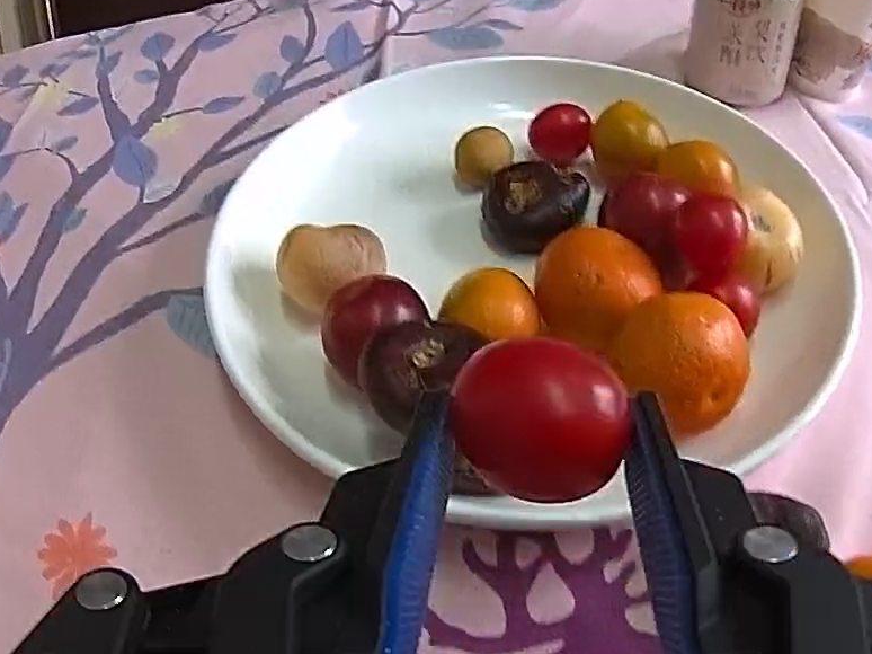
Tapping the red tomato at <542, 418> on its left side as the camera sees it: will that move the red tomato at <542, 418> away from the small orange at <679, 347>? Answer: No.
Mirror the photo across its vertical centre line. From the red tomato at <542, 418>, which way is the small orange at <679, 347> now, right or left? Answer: Left.
